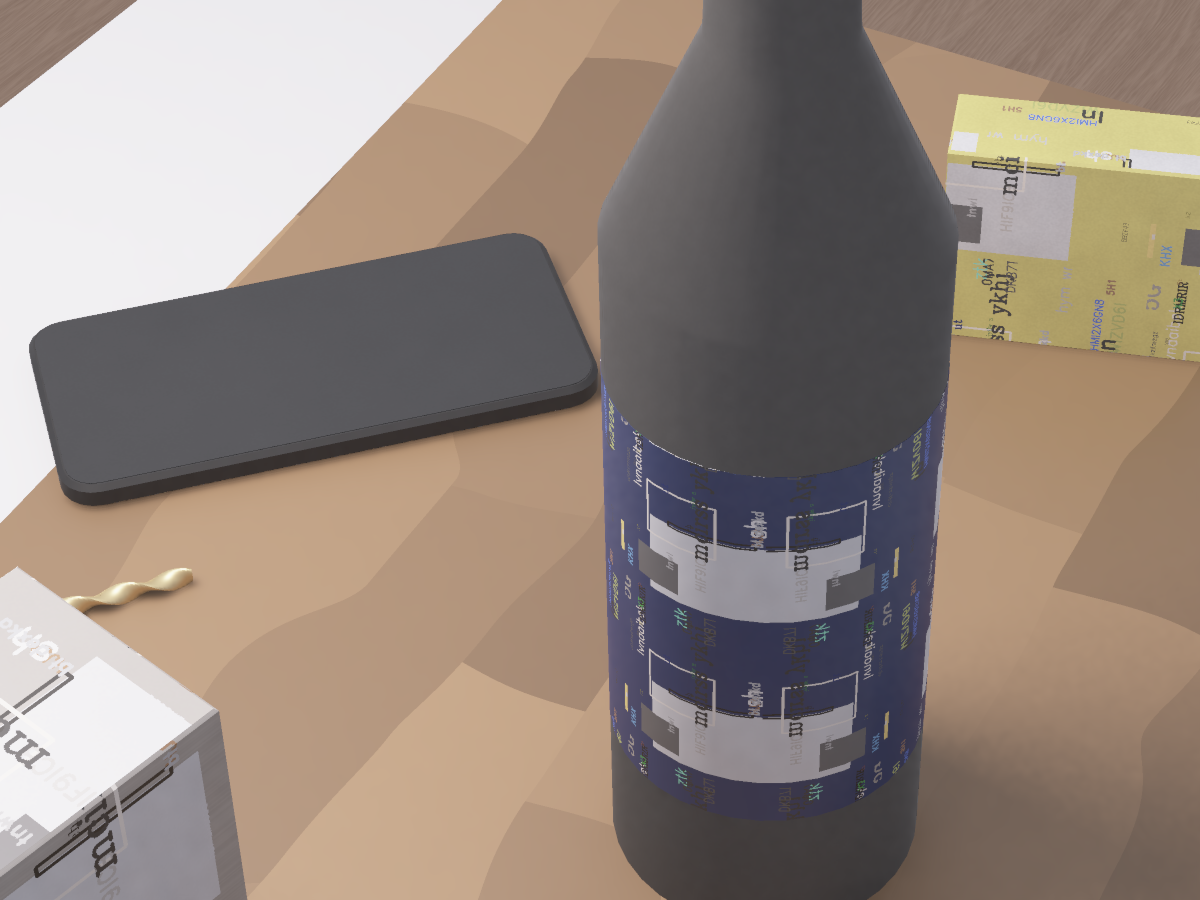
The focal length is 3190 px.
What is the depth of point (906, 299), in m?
0.649
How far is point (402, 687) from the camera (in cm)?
83.0
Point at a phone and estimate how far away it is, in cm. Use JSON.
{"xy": [308, 368], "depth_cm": 91.1}
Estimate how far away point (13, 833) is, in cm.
64.3
